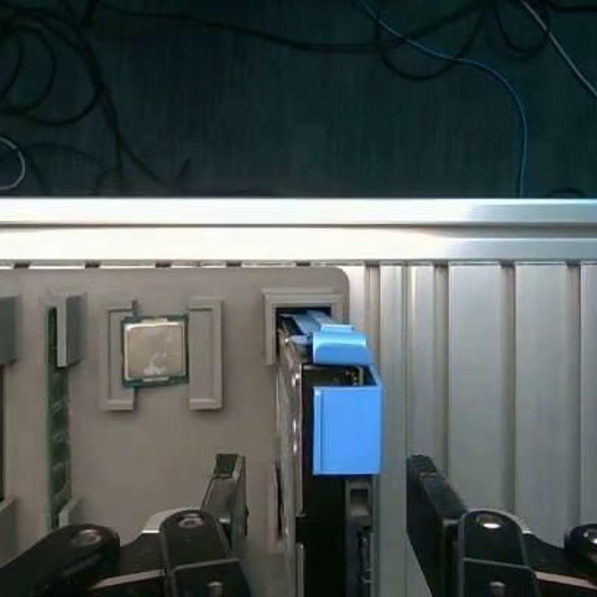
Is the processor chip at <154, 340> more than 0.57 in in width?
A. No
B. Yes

B

